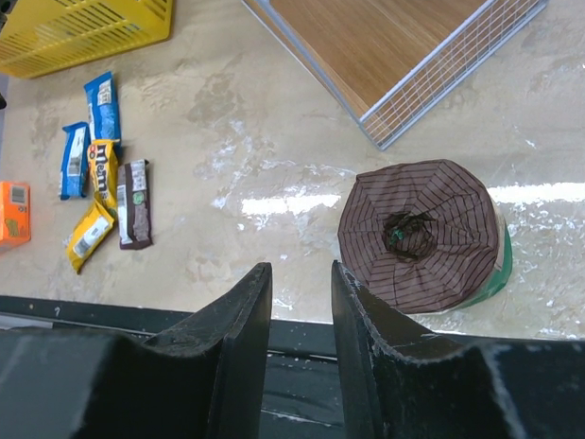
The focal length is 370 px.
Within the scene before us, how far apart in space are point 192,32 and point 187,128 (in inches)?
5.62

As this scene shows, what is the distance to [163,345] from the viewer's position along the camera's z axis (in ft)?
0.221

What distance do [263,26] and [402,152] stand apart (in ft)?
0.838

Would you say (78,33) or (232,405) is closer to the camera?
(232,405)

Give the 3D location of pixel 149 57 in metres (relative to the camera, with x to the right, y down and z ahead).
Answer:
(-0.217, -0.247, 0.573)

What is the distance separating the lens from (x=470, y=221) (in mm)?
233

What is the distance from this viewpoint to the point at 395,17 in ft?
1.264

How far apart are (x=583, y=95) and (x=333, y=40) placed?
0.249m

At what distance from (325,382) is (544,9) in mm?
414

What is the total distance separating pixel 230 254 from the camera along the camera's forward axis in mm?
463

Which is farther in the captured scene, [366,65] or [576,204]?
[366,65]

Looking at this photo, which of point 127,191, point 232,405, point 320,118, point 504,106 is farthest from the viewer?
point 127,191

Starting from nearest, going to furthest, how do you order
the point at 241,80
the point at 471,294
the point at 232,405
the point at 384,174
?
the point at 232,405 < the point at 471,294 < the point at 384,174 < the point at 241,80

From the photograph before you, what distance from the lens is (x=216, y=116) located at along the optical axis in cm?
49.8

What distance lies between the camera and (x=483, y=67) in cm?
35.1

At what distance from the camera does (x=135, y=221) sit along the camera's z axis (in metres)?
0.526

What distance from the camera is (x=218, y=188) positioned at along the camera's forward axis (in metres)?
0.482

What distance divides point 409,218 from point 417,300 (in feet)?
0.186

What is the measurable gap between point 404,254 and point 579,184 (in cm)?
17.4

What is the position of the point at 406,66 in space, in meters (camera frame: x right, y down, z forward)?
(0.116, -0.154, 0.374)

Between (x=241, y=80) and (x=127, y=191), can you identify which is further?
(x=127, y=191)

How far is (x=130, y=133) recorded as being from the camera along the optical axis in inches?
22.51

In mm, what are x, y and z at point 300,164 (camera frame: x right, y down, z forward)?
(9, -64, 431)
